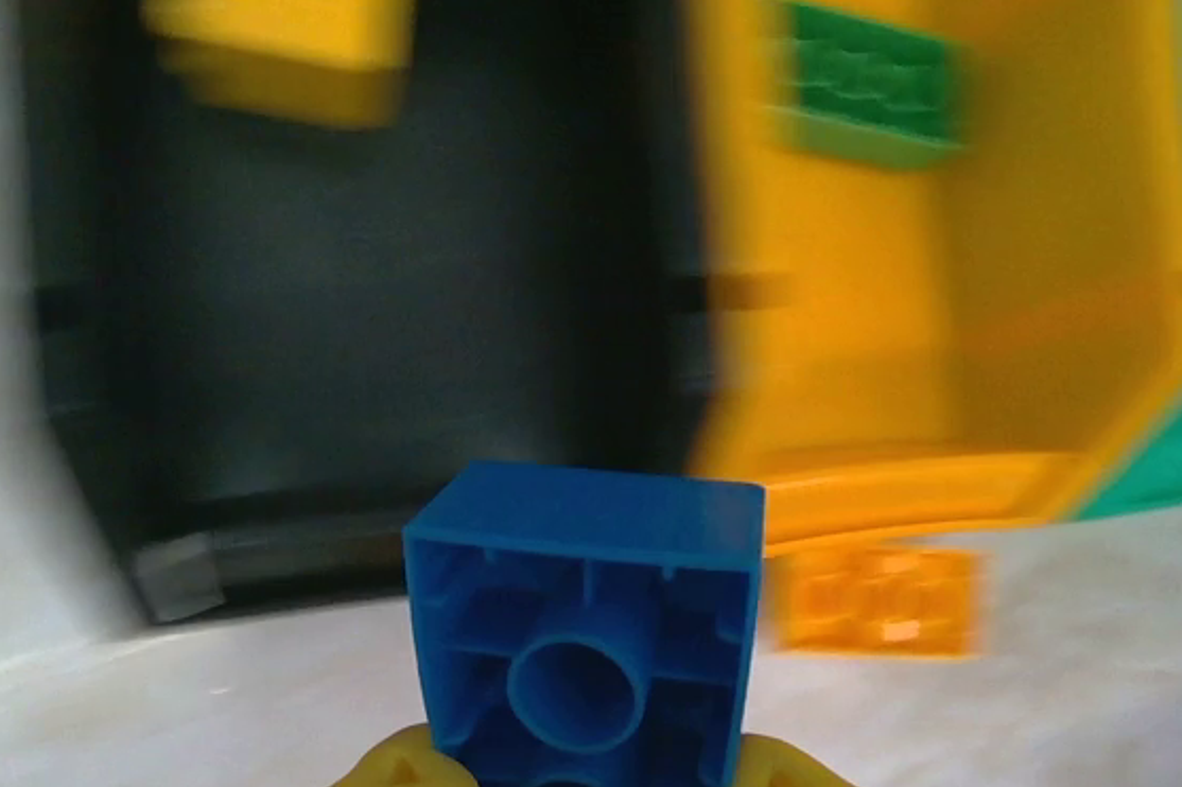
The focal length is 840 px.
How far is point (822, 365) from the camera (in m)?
0.245
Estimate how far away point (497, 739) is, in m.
0.087
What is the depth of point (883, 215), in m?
0.252
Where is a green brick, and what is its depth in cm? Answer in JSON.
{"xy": [871, 88], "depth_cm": 23.1}
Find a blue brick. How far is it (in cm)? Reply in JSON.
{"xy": [584, 599], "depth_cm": 7.9}
